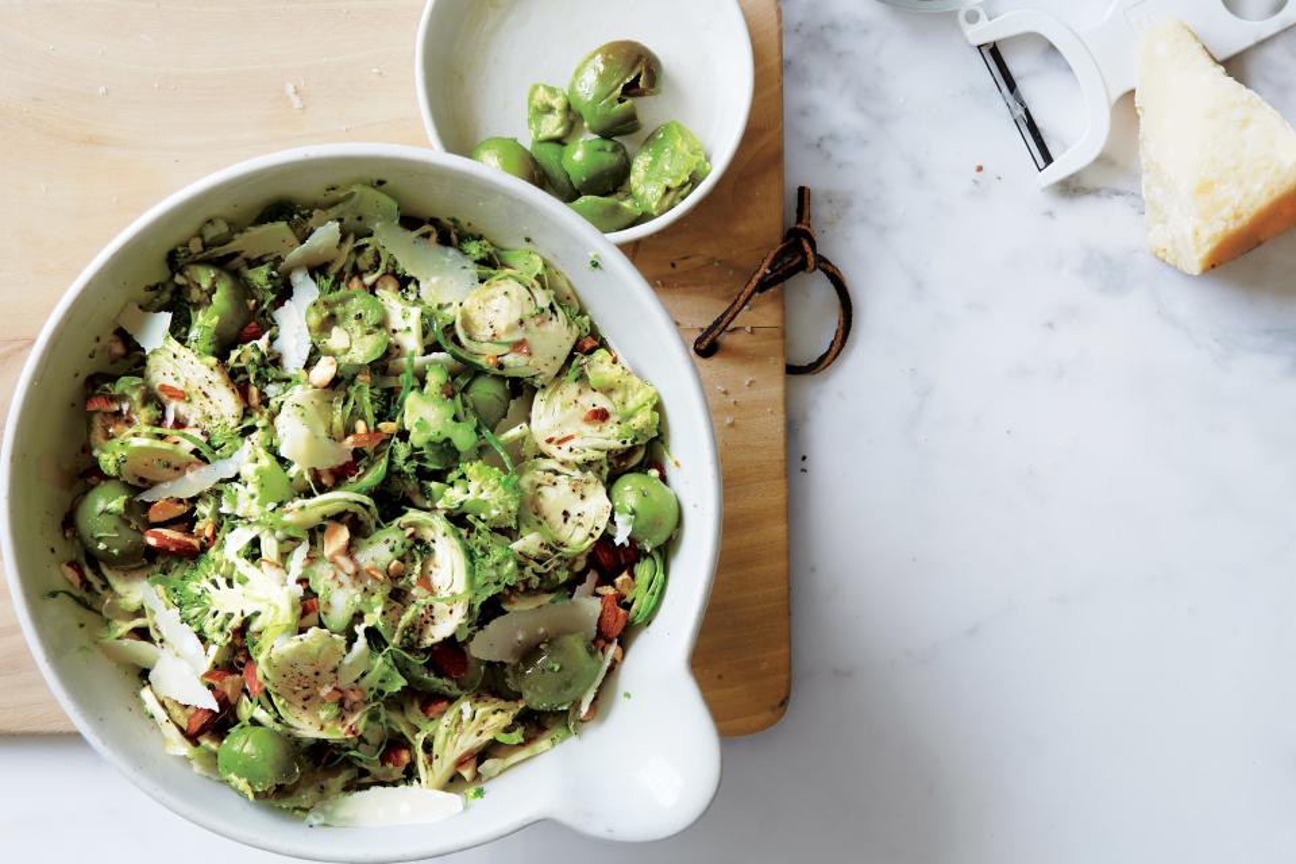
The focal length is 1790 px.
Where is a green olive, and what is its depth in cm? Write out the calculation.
Pixel: (556, 672)
Edge pixels: (519, 691), (596, 651)
Apparent size = √((596 − 519)² + (691 − 651)²) = 87 px
Actual size ≈ 2.9 cm
Depth = focal length × actual size ÷ apparent size = 1790 × 2.9 ÷ 87 = 59.7 cm
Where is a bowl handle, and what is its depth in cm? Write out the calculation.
Pixel: (645, 767)
Edge pixels: (583, 832), (704, 702)
Apparent size = √((704 − 583)² + (832 − 702)²) = 178 px
Actual size ≈ 5.5 cm
Depth = focal length × actual size ÷ apparent size = 1790 × 5.5 ÷ 178 = 55.3 cm
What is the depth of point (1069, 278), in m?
0.74
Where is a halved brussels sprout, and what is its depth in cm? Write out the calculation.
Pixel: (431, 582)
Edge pixels: (425, 647), (438, 513)
Apparent size = √((438 − 425)² + (647 − 513)²) = 135 px
Actual size ≈ 4.4 cm
Depth = focal length × actual size ÷ apparent size = 1790 × 4.4 ÷ 135 = 58.3 cm
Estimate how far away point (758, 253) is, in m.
0.69
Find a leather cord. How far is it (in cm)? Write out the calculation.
Pixel: (779, 274)
Edge pixels: (712, 355), (809, 189)
Apparent size = √((809 − 712)² + (355 − 189)²) = 192 px
Actual size ≈ 7.4 cm
Depth = focal length × actual size ÷ apparent size = 1790 × 7.4 ÷ 192 = 69.0 cm
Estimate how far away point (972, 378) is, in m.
0.74
